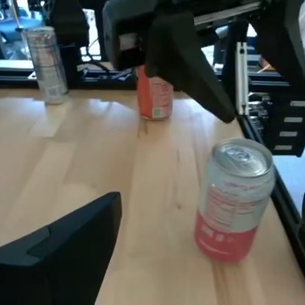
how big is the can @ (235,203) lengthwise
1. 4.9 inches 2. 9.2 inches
1.
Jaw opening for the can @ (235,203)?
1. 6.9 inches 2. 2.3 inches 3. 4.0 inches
2.
